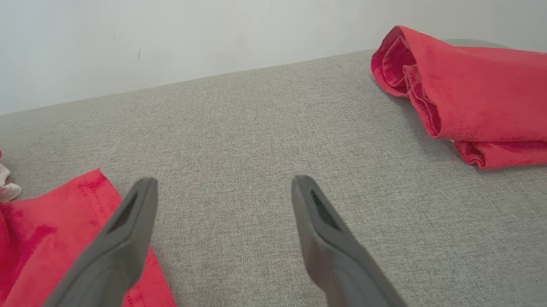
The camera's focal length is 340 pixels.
the spot at pixel (535,203) depth value = 21 centimeters
real distance the spot at pixel (178,1) to the spot at pixel (406,111) = 41 centimeters
the spot at pixel (40,31) distance from lens = 52 centimeters
distance camera to the spot at pixel (178,1) = 52 centimeters
the spot at pixel (404,172) camera depth = 23 centimeters
depth at the spot at pixel (406,111) = 29 centimeters
the spot at pixel (77,201) depth value = 20 centimeters
